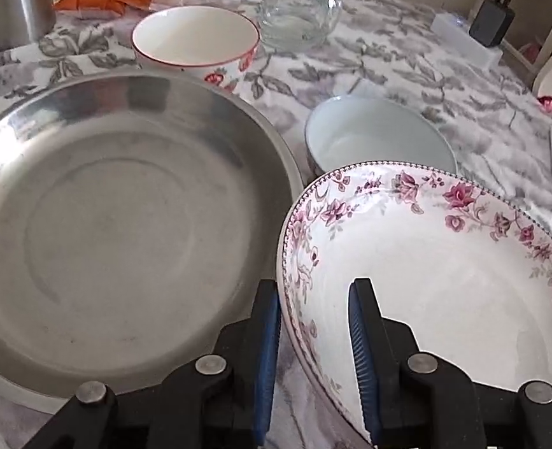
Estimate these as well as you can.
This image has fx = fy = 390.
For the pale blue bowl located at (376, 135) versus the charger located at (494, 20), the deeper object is the charger.
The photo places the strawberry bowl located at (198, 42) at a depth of 35 centimeters.
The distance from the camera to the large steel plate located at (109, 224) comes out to 23 centimeters.
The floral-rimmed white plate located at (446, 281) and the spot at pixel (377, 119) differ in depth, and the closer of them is the floral-rimmed white plate located at (446, 281).
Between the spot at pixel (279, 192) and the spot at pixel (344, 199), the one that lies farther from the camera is the spot at pixel (279, 192).
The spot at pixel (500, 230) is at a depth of 20 centimeters.
